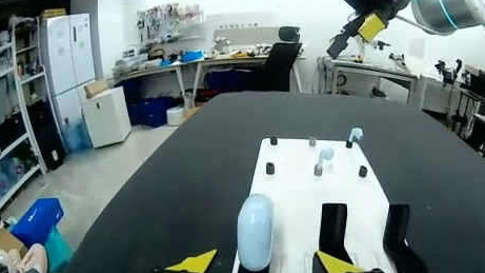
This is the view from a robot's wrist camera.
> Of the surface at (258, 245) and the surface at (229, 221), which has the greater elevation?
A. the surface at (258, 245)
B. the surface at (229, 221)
A
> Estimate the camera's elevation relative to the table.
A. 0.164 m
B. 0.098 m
A
